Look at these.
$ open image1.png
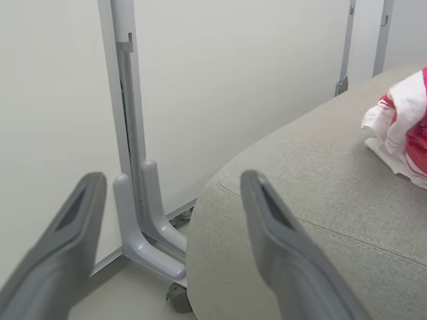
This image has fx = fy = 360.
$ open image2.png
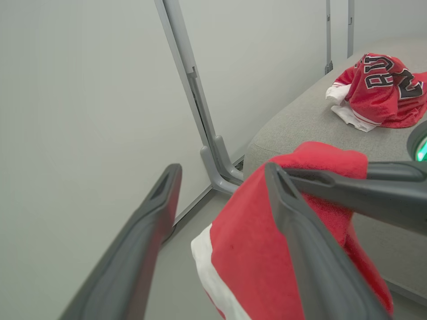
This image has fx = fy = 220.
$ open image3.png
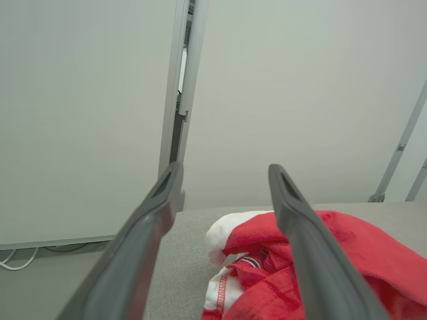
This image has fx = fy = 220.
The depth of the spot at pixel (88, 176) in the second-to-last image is 21 inches.
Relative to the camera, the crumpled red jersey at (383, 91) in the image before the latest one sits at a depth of 14 inches.
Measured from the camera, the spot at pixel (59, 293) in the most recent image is 23 inches away.
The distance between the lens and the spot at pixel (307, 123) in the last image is 31 inches.
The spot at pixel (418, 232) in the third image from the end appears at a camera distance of 13 inches.
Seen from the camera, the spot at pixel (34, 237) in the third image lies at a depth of 25 inches.
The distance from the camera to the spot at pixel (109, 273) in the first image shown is 30 inches.
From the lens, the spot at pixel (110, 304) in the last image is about 2 inches away.
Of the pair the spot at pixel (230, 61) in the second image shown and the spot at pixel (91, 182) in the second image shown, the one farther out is the spot at pixel (230, 61) in the second image shown.
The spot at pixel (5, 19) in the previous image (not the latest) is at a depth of 15 inches.
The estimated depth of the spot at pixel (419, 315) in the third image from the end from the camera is 12 inches.
